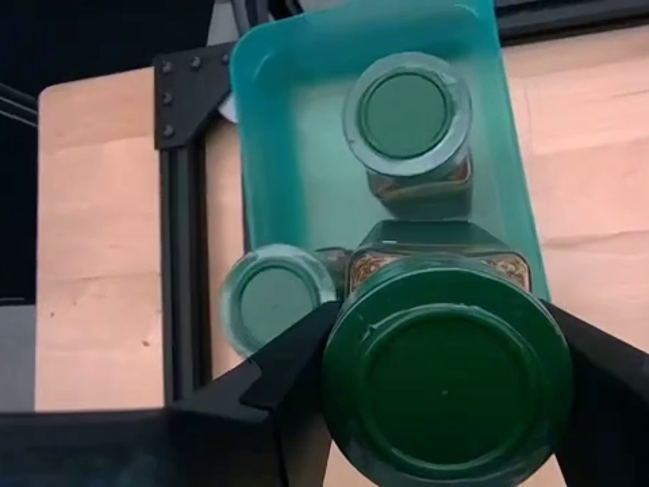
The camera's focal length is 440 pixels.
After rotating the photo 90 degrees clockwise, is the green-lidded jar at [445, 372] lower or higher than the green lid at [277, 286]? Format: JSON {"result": "lower"}
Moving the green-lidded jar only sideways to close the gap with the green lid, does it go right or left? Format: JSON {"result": "left"}
